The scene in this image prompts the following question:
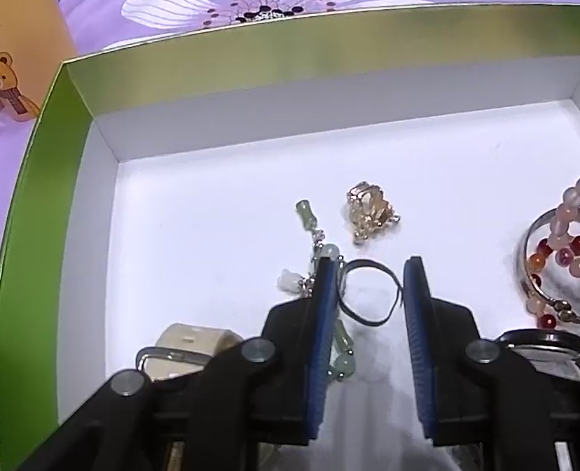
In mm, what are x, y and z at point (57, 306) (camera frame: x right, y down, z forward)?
(-88, 30, 144)

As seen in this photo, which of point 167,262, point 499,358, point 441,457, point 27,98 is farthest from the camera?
point 27,98

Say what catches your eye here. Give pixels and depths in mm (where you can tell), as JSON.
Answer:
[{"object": "gold ornament", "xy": [369, 211], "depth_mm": 181}, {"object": "silver bangle", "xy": [577, 269]}, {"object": "green box", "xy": [38, 150], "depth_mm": 143}, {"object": "thin black ring", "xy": [371, 296]}]

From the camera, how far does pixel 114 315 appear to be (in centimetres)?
18.2

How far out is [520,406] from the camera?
2.49 inches

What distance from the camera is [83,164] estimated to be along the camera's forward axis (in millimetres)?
179

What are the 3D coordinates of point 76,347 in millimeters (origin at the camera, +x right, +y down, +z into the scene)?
(-85, 47, 151)

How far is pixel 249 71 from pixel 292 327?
0.12 metres

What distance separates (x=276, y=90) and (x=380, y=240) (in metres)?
0.08

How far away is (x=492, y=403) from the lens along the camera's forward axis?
68 millimetres

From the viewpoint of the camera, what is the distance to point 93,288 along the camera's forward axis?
0.18m

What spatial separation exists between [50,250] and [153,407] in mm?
99

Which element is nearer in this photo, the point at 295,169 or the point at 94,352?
the point at 94,352

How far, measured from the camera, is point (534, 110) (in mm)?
210

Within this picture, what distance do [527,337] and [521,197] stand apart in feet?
0.28

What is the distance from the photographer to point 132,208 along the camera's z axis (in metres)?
0.21

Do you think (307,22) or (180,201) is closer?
(307,22)

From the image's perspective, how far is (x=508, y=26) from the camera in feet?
0.53
